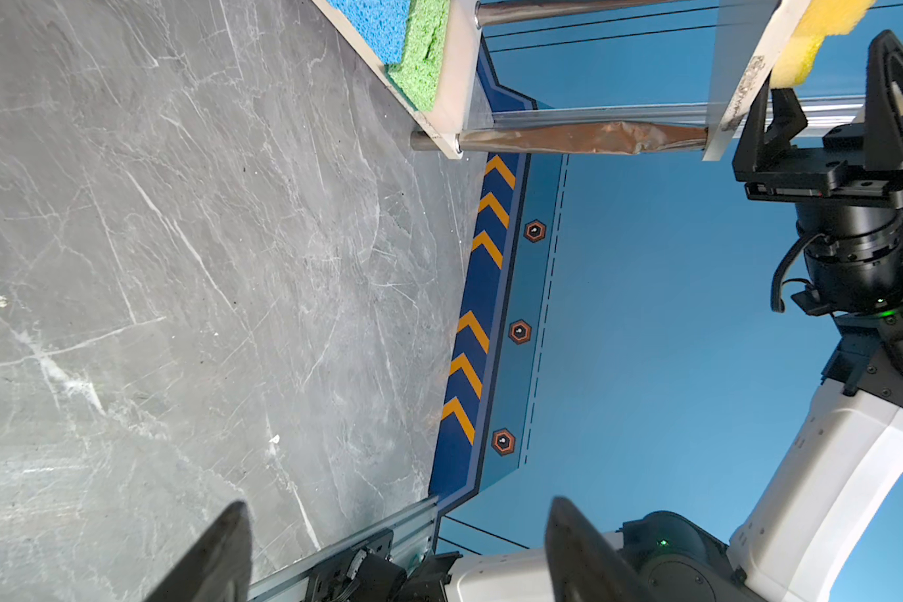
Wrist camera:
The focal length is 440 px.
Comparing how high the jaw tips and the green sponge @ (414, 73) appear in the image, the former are lower.
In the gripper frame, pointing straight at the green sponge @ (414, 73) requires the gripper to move up.
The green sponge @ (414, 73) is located 14.9in from the end effector's fingertips.
